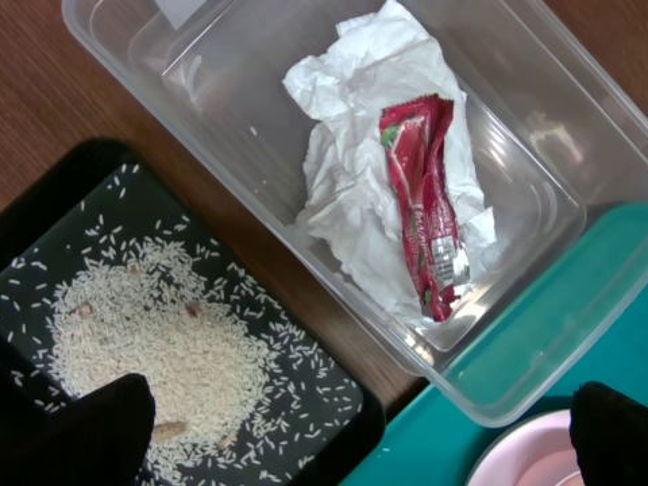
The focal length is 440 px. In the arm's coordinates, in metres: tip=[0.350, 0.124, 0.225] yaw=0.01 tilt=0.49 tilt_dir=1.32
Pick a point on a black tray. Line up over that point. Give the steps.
Black tray: pixel (37, 257)
Spot straight below the gripper: (321, 293)
Offset right in the picture: about -0.196 m
Offset up in the picture: about 0.025 m
Picture right, in the arm's axes = (cos(yaw), sin(yaw)) = (cos(0.01), sin(0.01)) = (1.000, 0.010)
Picture up, in the arm's axes = (-sin(yaw), cos(yaw)) = (-0.010, 1.000)
Move = offset right * picture right + offset up * picture up = -0.196 * (1.000, 0.010) + 0.025 * (-0.010, 1.000) = (-0.196, 0.023) m
Goal = tip + move = (0.350, 0.124) + (-0.196, 0.023) = (0.154, 0.147) m
Length of the move = sqrt((-0.196)^2 + 0.023^2) = 0.197 m
Lined up already (within 0.02 m)? 0.197 >= 0.02, so no
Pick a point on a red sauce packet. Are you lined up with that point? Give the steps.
Red sauce packet: pixel (415, 122)
Spot straight below the gripper: (321, 293)
Offset right in the picture: about 0.054 m
Offset up in the picture: about 0.112 m
Picture right, in the arm's axes = (cos(yaw), sin(yaw)) = (cos(0.01), sin(0.01)) = (1.000, 0.010)
Picture up, in the arm's axes = (-sin(yaw), cos(yaw)) = (-0.010, 1.000)
Move = offset right * picture right + offset up * picture up = 0.054 * (1.000, 0.010) + 0.112 * (-0.010, 1.000) = (0.053, 0.113) m
Goal = tip + move = (0.350, 0.124) + (0.053, 0.113) = (0.403, 0.237) m
Length of the move = sqrt(0.053^2 + 0.113^2) = 0.125 m
Lined up (within 0.02 m)? 0.125 >= 0.02, so no
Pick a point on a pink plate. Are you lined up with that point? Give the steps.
Pink plate: pixel (529, 459)
Spot straight below the gripper: (321, 293)
Offset right in the picture: about 0.160 m
Offset up in the picture: about -0.127 m
Picture right, in the arm's axes = (cos(yaw), sin(yaw)) = (cos(0.01), sin(0.01)) = (1.000, 0.010)
Picture up, in the arm's axes = (-sin(yaw), cos(yaw)) = (-0.010, 1.000)
Move = offset right * picture right + offset up * picture up = 0.160 * (1.000, 0.010) + (-0.127) * (-0.010, 1.000) = (0.161, -0.125) m
Goal = tip + move = (0.350, 0.124) + (0.161, -0.125) = (0.511, -0.001) m
Length of the move = sqrt(0.161^2 + (-0.125)^2) = 0.204 m
Lined up (within 0.02 m)? 0.204 >= 0.02, so no
